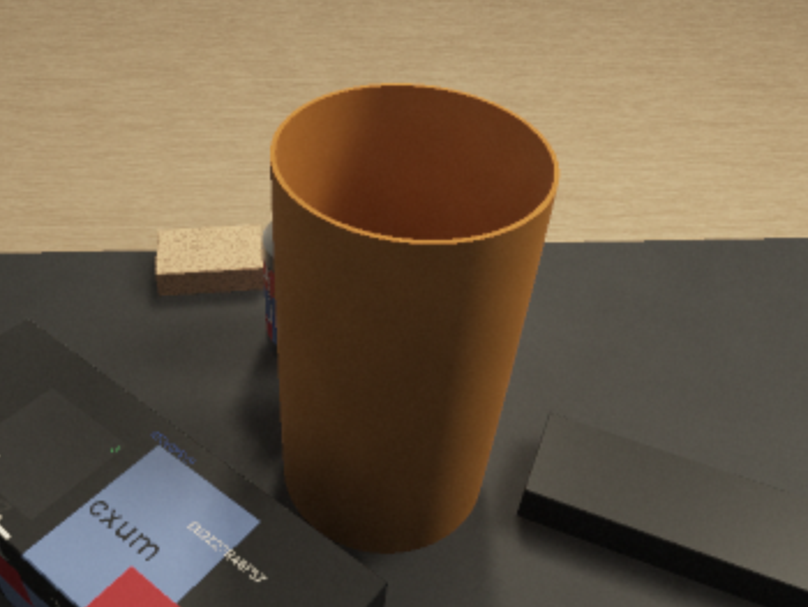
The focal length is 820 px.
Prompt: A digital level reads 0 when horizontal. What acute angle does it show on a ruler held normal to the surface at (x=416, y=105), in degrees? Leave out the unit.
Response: 0

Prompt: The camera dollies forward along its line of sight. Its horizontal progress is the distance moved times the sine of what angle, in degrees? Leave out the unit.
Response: 47

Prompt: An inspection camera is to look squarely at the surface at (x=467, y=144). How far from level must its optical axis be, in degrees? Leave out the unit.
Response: 0

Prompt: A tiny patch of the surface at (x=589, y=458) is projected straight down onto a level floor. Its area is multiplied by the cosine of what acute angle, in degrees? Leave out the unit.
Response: 0

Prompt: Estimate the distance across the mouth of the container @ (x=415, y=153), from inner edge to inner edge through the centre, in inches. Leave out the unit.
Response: 5.0

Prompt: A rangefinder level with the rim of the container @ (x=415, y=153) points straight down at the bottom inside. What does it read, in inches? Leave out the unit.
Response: 9.2

